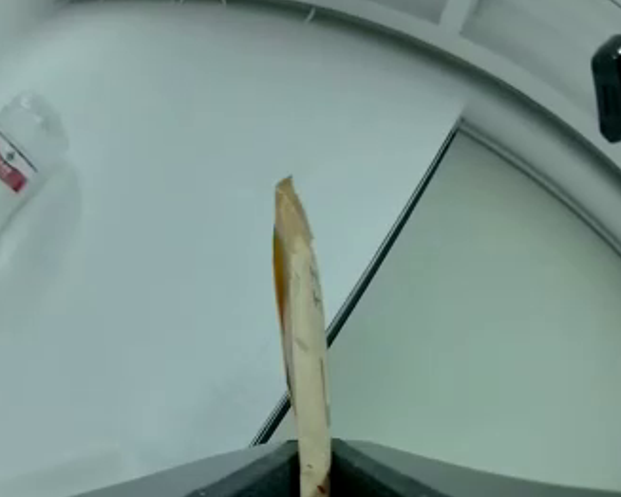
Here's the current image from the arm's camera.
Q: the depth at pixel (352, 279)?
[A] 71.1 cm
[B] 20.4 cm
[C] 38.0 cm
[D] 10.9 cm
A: A
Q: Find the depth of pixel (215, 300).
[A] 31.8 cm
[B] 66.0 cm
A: B
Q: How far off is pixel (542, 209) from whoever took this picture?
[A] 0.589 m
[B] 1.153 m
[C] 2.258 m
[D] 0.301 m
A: B
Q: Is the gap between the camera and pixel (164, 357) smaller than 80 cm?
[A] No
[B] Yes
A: B
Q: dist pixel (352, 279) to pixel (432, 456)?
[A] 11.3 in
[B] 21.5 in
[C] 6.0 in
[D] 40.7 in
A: B
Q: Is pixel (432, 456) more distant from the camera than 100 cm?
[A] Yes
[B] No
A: B
